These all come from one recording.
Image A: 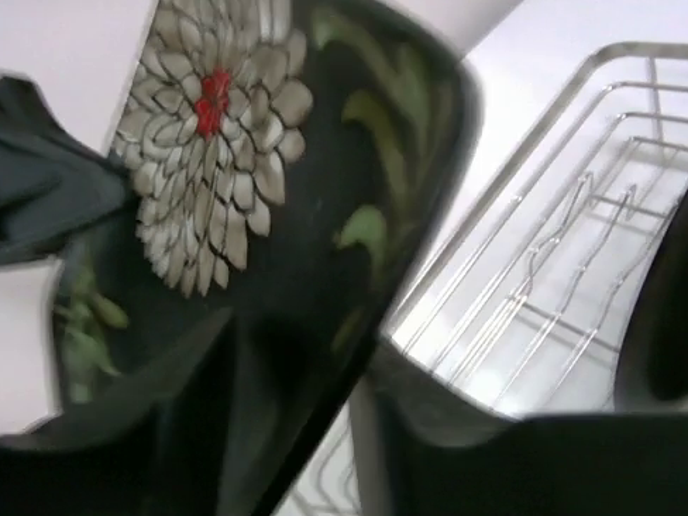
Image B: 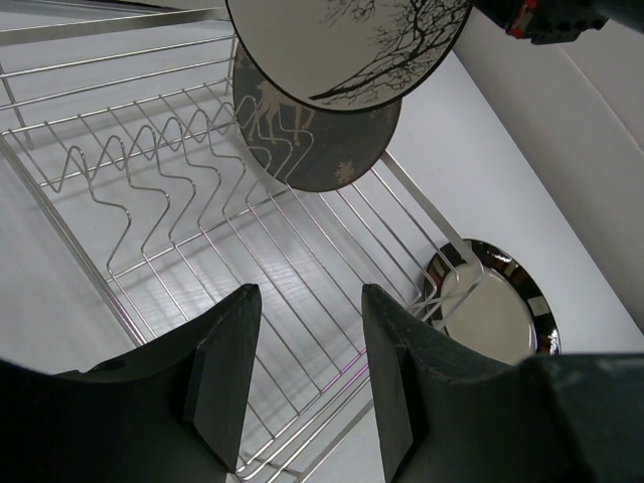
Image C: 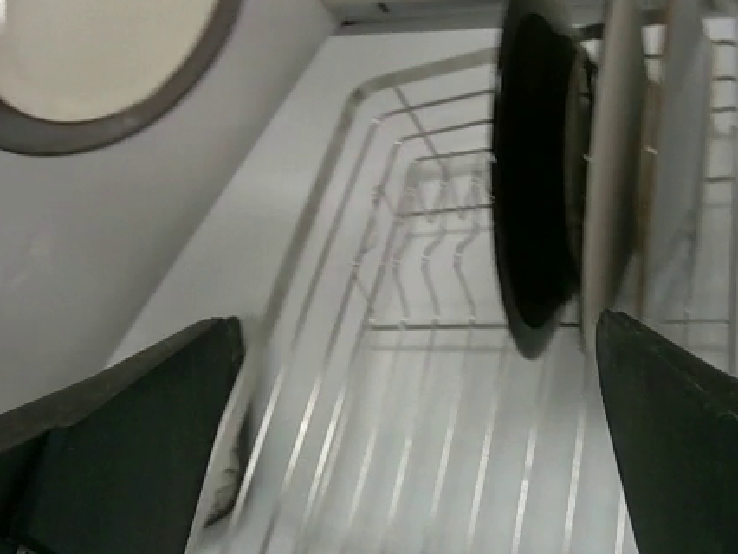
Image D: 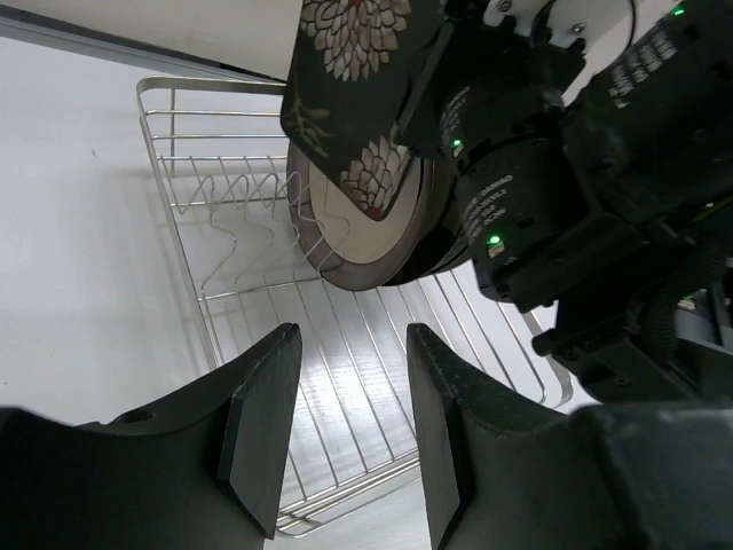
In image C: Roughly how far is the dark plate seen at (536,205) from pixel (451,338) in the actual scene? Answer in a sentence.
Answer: The direct distance between the dark plate seen at (536,205) and pixel (451,338) works out to 19.5 cm.
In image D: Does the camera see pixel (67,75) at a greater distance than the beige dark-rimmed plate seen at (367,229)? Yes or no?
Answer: yes
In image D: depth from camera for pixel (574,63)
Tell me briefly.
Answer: The camera is separated from pixel (574,63) by 21.3 cm.
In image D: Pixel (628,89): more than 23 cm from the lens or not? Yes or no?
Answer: no
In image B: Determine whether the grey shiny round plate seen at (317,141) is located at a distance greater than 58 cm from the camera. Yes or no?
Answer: no
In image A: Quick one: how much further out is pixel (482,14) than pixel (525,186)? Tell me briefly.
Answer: The extra depth of pixel (482,14) over pixel (525,186) is 18.7 cm.
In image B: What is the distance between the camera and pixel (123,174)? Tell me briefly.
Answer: Pixel (123,174) appears at a camera distance of 40.7 cm.
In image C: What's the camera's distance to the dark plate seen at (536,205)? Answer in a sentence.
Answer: Seen from the camera, the dark plate seen at (536,205) lies at a depth of 33.0 cm.
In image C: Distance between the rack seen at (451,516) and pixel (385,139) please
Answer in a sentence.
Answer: distance from the rack seen at (451,516) to pixel (385,139) is roughly 38.4 cm
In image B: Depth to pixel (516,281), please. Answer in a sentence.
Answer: The estimated depth of pixel (516,281) from the camera is 56.2 cm.
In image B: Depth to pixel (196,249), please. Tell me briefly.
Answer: Pixel (196,249) sits 40.3 cm from the camera.
